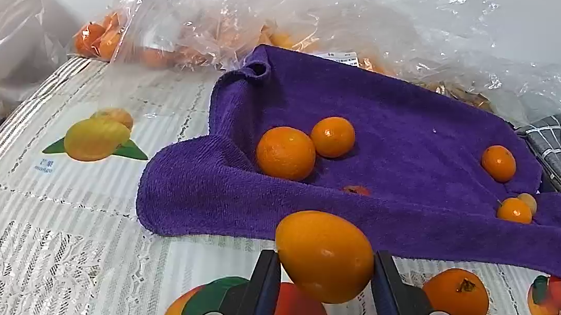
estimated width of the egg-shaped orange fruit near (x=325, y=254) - 4 cm
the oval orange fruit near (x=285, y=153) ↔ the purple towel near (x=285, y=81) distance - 14 cm
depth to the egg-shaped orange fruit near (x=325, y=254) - 11 cm
